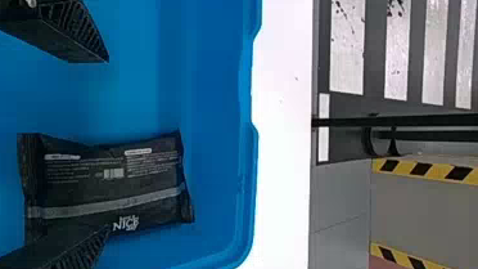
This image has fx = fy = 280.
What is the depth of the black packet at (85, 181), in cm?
21.7
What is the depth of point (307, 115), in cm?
39.8
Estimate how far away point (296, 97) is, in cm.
38.2
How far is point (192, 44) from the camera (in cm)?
27.2
